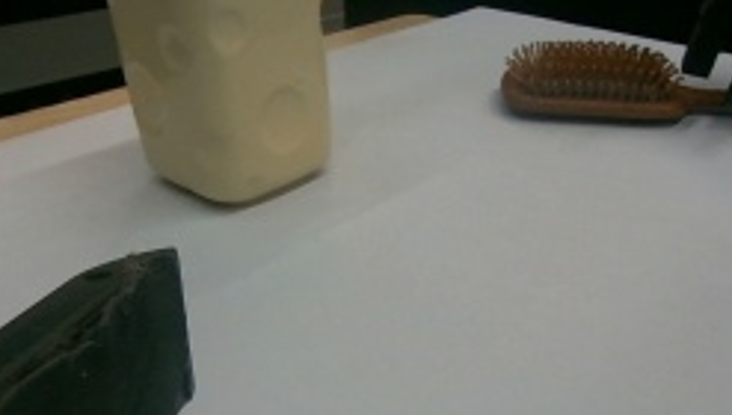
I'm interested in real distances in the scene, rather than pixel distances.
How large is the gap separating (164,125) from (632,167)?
0.861 ft

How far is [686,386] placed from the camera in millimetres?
217

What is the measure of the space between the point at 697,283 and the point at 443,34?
1.410 ft

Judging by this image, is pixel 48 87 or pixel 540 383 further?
pixel 48 87

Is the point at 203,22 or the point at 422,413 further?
the point at 203,22

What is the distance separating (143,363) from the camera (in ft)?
0.266

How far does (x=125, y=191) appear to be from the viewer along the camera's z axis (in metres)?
0.366

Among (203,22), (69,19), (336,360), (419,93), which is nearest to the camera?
(336,360)

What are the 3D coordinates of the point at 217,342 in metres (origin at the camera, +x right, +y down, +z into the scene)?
(-0.056, 0.052, 0.252)

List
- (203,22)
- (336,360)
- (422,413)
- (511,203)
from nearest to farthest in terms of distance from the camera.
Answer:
1. (422,413)
2. (336,360)
3. (203,22)
4. (511,203)

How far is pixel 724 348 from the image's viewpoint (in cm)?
23.3

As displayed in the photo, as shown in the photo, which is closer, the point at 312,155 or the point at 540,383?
the point at 540,383

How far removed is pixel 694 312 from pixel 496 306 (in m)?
0.084

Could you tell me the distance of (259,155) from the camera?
0.332 metres

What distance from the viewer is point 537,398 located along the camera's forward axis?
216 millimetres

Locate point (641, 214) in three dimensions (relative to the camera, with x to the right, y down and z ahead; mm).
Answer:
(145, 4, 324)

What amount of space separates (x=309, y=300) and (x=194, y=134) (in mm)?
108

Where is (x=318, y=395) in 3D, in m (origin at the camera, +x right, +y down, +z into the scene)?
(-0.016, 0.066, 0.223)

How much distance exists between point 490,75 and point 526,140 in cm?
13.4

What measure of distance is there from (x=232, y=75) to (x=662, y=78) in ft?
0.957

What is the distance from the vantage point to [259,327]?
25.8cm

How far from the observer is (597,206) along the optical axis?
0.334 m

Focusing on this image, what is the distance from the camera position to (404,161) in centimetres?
39.0
